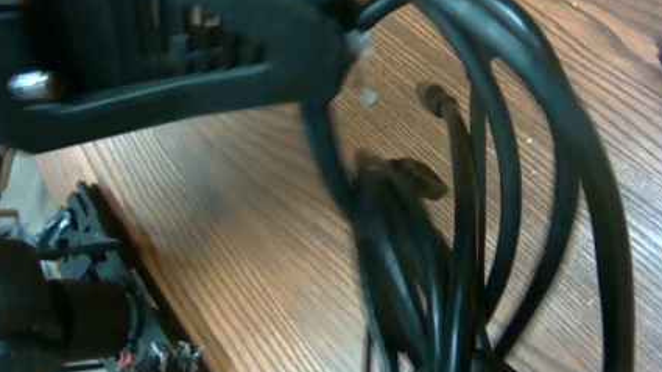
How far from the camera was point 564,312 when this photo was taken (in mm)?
279

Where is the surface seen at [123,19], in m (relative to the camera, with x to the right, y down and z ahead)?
(-0.040, -0.032, 0.098)

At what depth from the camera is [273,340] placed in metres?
0.372

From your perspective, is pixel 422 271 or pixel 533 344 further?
pixel 533 344

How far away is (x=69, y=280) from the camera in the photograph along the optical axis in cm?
38.0

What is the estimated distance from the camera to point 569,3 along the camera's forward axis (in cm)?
30.9

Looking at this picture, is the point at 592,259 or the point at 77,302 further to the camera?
the point at 77,302

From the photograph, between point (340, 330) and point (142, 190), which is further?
point (142, 190)

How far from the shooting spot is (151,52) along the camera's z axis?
102 millimetres

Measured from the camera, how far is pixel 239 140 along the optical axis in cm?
42.5

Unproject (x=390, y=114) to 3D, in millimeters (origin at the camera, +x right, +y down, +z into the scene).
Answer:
(42, -50, 358)

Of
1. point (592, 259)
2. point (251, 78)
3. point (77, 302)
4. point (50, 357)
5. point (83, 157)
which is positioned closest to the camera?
point (251, 78)

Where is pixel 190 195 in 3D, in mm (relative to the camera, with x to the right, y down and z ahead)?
(-123, 8, 443)

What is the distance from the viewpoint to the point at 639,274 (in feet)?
0.869

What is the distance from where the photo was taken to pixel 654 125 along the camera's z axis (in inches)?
10.78

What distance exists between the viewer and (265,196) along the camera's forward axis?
1.312 feet

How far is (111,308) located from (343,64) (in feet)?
1.166

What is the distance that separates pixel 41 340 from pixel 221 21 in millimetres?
314

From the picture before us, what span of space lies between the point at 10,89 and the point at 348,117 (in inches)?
11.23

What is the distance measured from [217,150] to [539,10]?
27.0 cm

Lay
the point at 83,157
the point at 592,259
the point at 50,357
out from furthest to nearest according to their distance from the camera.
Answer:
the point at 83,157 > the point at 50,357 > the point at 592,259

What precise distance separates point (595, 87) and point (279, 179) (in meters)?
0.226
